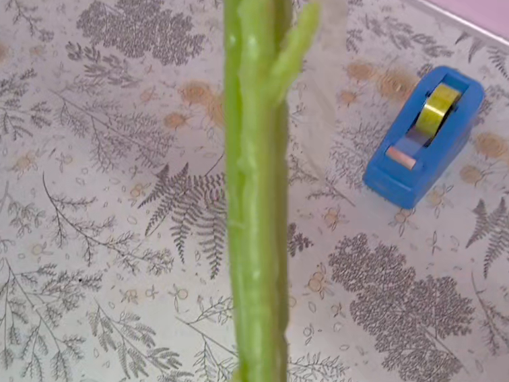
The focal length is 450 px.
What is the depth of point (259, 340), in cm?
6.5
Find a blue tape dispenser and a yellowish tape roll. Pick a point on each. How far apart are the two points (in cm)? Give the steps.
Blue tape dispenser: at (427, 136), depth ≈ 38.9 cm
Yellowish tape roll: at (445, 94), depth ≈ 37.8 cm
Difference in the image plane ≈ 3.2 cm
Depth difference = 38.9 - 37.8 = 1.1 cm
Straight-line distance = sqrt(difference in the image plane^2 + depth difference^2) = sqrt(3.2^2 + 1.1^2) = 3.4 cm
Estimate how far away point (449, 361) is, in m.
0.34
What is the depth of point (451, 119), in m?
0.39
